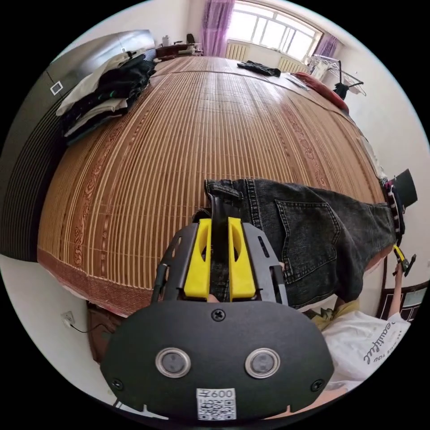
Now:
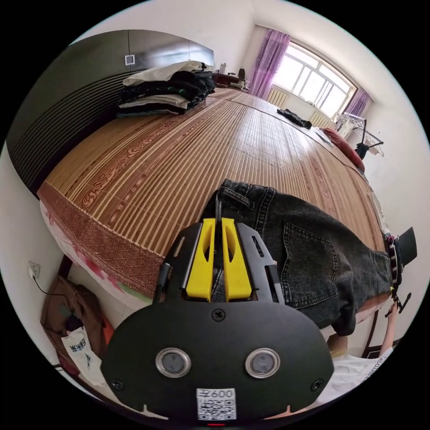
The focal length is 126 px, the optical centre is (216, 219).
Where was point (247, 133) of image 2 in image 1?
[204, 104]
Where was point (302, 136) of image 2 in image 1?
[271, 87]
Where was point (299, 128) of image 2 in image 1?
[267, 79]
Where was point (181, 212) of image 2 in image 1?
[151, 244]
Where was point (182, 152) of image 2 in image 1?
[132, 168]
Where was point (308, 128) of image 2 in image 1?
[278, 76]
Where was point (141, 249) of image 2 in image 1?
[134, 289]
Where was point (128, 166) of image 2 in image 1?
[91, 210]
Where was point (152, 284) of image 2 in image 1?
hidden
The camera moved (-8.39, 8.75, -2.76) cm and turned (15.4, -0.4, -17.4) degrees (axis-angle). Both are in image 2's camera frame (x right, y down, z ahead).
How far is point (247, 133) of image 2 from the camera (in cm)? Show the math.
In image 1: (204, 104)
Lens distortion: too large to triangulate
Depth by eye: about 51.6 cm
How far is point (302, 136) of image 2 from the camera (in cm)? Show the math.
In image 1: (271, 87)
Lens distortion: too large to triangulate
Depth by eye: about 75.9 cm
